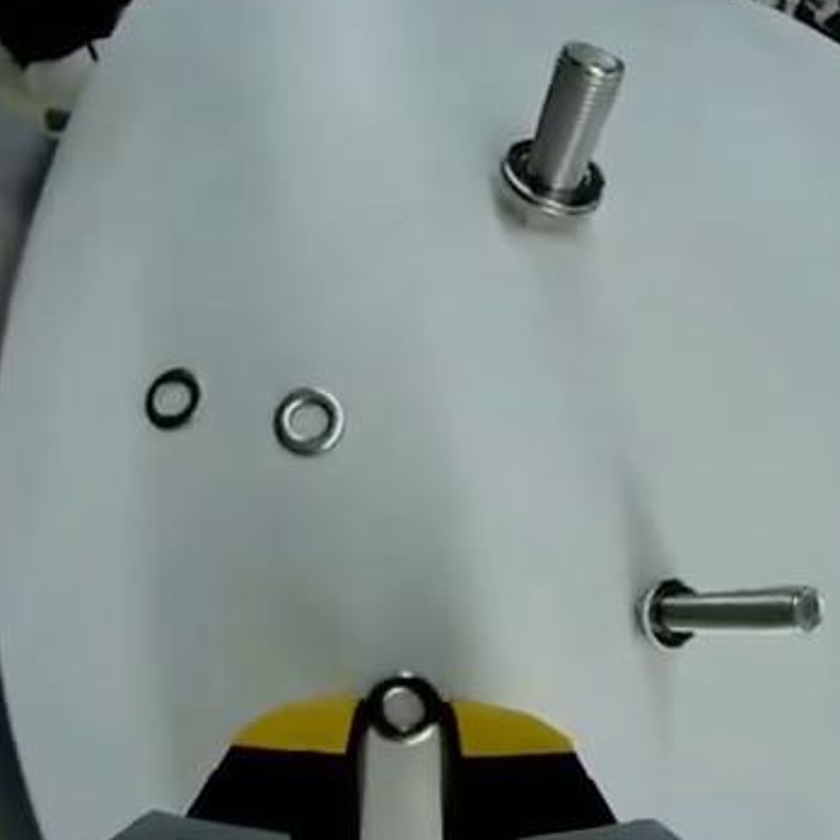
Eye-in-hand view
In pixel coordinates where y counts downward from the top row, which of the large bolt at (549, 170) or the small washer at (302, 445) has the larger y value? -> The small washer.
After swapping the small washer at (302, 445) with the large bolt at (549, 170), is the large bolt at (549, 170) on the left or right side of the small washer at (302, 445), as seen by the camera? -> Left.
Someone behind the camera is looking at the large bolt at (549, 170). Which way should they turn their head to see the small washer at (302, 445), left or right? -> Left.
